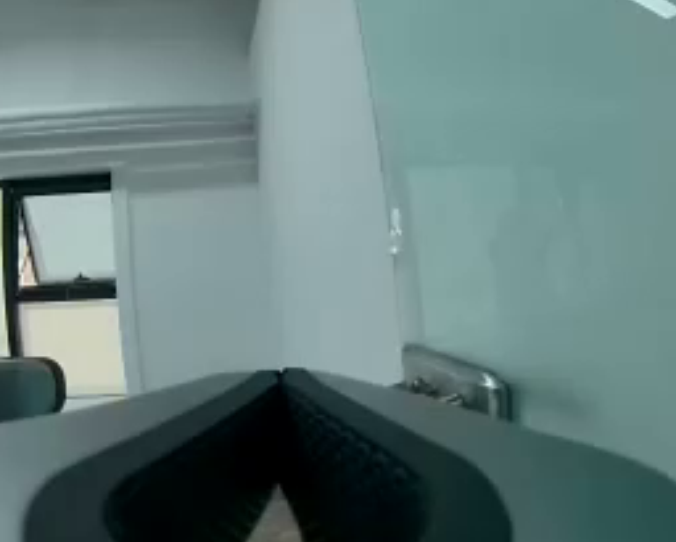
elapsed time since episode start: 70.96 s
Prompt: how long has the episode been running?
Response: The episode has been running for 70.96 s.

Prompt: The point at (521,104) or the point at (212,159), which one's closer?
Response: The point at (521,104) is closest.

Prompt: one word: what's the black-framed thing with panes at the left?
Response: window

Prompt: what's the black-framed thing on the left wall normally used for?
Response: letting in light and air

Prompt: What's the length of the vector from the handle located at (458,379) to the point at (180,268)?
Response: Approximately 2.32 m.

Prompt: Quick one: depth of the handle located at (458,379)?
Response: It's roughly 0.39 m from the lens.

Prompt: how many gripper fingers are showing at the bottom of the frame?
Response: two

